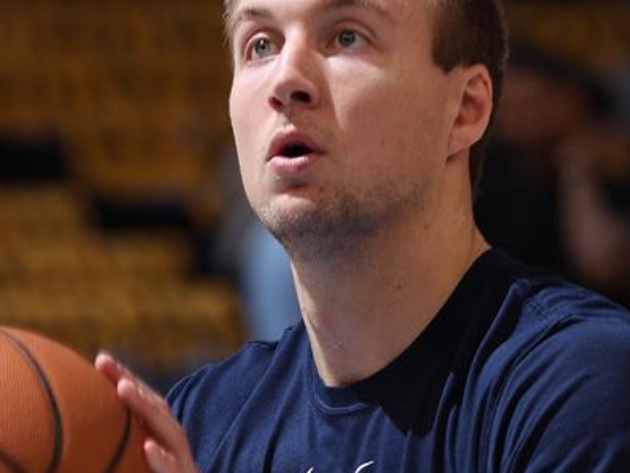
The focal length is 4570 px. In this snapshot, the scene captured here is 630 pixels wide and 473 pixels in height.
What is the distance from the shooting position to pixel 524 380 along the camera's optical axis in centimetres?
548

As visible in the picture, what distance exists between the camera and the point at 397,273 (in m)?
5.99

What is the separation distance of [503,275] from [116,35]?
16857mm

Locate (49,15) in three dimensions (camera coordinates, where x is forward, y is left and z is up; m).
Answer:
(22.68, 1.31, 1.10)

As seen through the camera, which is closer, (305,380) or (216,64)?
(305,380)

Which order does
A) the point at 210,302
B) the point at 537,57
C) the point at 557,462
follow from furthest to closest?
the point at 210,302 > the point at 537,57 > the point at 557,462

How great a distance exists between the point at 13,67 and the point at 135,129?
25.9 inches

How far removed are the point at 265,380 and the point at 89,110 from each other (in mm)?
15725

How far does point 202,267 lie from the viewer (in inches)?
818

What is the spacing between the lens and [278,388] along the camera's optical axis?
6.28 m

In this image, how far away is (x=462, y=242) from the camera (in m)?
6.11

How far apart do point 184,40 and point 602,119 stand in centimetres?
394

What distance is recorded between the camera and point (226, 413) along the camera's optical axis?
6.32m

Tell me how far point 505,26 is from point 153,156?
50.8 ft

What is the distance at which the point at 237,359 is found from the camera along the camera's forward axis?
6.53 m

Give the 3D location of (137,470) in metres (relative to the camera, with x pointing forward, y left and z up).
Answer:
(5.42, 0.21, -0.28)

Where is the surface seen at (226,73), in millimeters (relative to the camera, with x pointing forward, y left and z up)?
(22838, 444, 812)

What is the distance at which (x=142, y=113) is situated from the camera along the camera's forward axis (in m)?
22.1

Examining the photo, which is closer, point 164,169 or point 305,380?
point 305,380

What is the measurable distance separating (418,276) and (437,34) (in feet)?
1.06

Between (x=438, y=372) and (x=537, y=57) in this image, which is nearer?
(x=438, y=372)

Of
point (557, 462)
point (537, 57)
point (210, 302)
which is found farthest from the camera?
point (210, 302)

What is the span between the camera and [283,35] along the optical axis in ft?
19.7
